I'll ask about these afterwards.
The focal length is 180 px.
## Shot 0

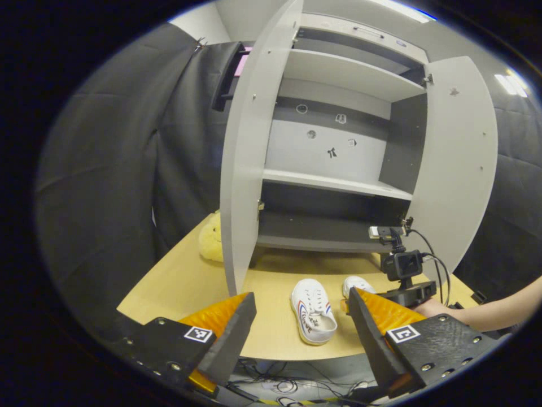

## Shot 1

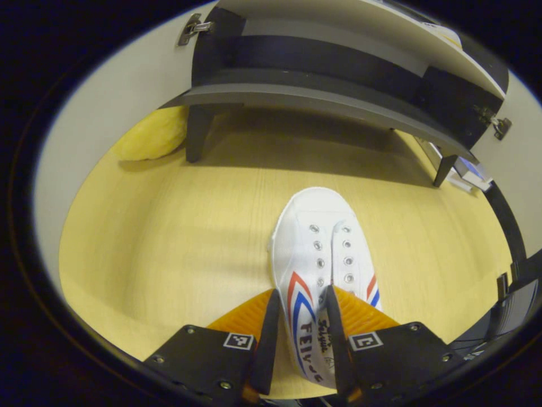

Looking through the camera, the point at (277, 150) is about 28.2 centimetres away.
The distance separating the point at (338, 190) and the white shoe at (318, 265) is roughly 14.0 centimetres.
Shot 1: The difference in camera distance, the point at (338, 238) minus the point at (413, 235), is -4.0 centimetres.
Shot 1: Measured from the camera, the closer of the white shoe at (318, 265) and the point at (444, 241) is the white shoe at (318, 265).
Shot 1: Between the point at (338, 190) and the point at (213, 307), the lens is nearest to the point at (213, 307).
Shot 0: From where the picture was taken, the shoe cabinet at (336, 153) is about 63.6 centimetres away.
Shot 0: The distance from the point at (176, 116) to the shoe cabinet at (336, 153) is 71.8 centimetres.
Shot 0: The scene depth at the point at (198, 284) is 44.8 centimetres.
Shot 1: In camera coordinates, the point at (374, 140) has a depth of 33.9 centimetres.
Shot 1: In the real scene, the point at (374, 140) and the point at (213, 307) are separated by 45.2 centimetres, point to point.
